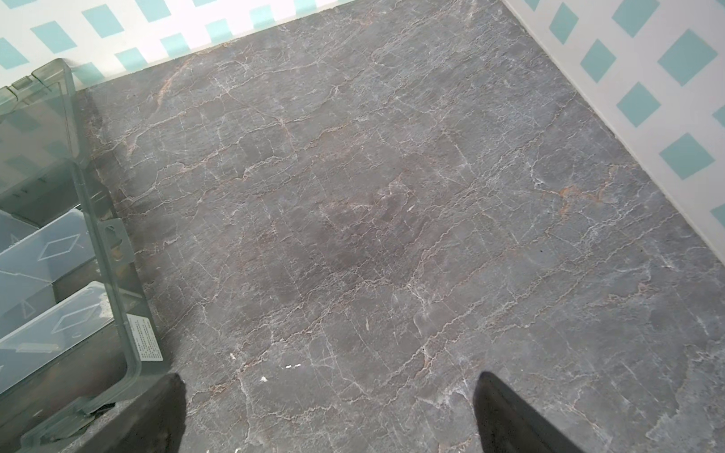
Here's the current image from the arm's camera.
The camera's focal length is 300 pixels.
1. Which one's further back, the spot at 524,221 or the spot at 75,424?
1: the spot at 524,221
2: the spot at 75,424
1
2. The spot at 97,300 is how far from the camera?
1: 197 mm
2: 452 mm
3: 298 mm
1
3. Which is farther away in this picture, the spot at 267,2 or the spot at 477,131?
1: the spot at 267,2
2: the spot at 477,131
1
